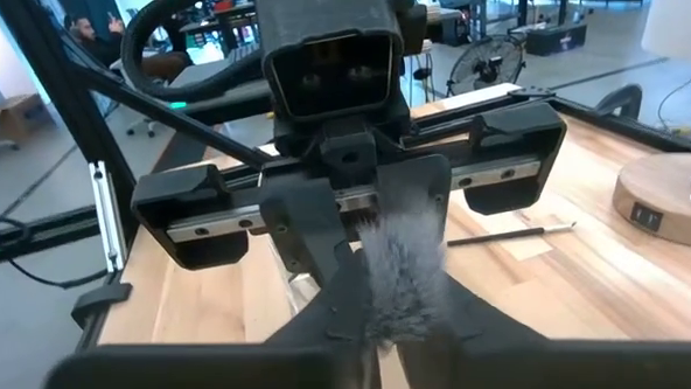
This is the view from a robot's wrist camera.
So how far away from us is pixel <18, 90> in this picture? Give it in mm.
4637
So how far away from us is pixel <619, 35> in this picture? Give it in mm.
4085
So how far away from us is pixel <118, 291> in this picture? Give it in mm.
446
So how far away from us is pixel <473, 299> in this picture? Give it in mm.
73
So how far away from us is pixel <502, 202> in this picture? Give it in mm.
180
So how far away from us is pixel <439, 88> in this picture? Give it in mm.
2980
